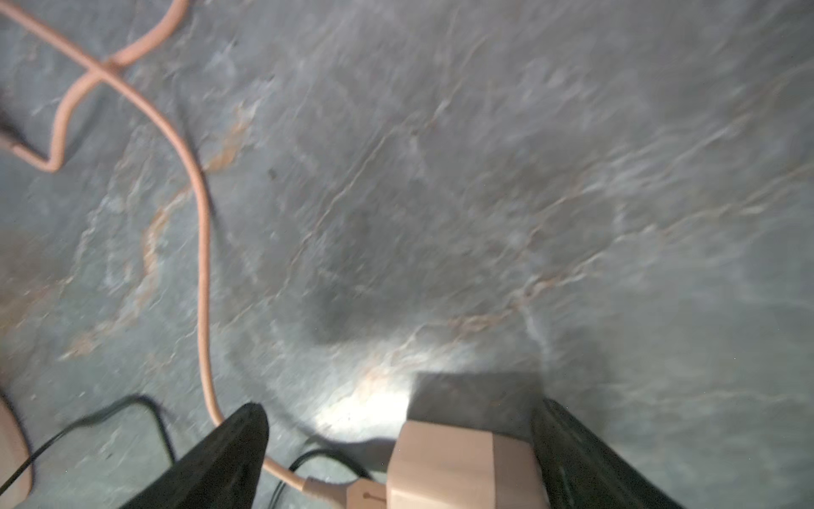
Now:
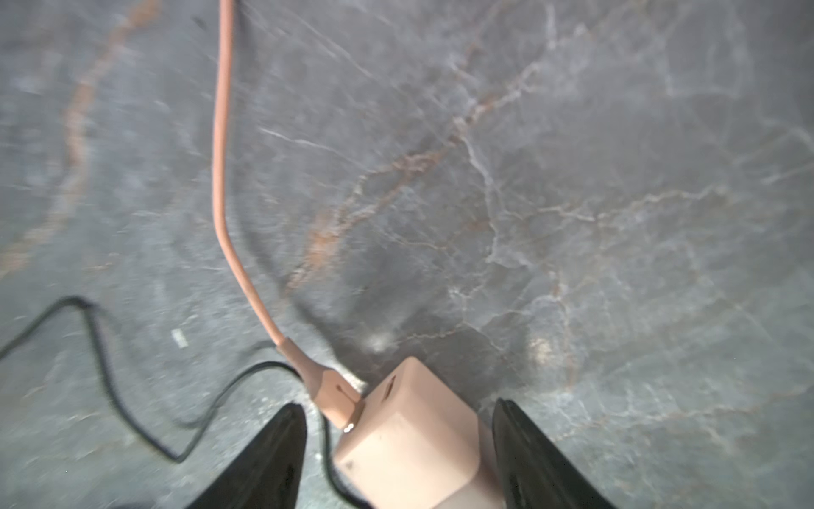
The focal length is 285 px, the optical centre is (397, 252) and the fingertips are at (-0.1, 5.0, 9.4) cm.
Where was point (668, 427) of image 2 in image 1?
out of view
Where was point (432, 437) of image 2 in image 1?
out of view
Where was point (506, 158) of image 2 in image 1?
[566, 332]
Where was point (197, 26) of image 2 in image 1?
[270, 177]
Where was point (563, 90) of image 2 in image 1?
[629, 279]
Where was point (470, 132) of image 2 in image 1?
[529, 304]
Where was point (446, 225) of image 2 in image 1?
[500, 383]
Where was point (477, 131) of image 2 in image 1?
[536, 304]
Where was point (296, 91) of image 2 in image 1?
[359, 244]
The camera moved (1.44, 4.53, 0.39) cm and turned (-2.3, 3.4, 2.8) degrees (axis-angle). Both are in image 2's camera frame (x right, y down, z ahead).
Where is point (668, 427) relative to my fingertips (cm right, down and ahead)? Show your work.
Same point in image 1: out of view, so can't triangulate
Depth ≈ 9.8 cm
Right of the camera ≈ 9.4 cm
Down from the camera ≈ 5.7 cm
From the fingertips = (right, down, depth) − fingertips = (9.4, 5.7, 9.8) − (-0.1, 5.0, 9.4) = (9.5, 0.7, 0.4) cm
Is that point where the fingertips would close? no
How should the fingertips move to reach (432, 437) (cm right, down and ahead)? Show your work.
Same point in image 1: out of view, so can't triangulate
Depth ≈ 8.7 cm
Right of the camera ≈ 1.1 cm
Down from the camera ≈ 5.3 cm
From the fingertips = (right, down, depth) − fingertips = (1.1, 5.3, 8.7) − (-0.1, 5.0, 9.4) = (1.2, 0.3, -0.7) cm
Is that point where the fingertips would close? yes
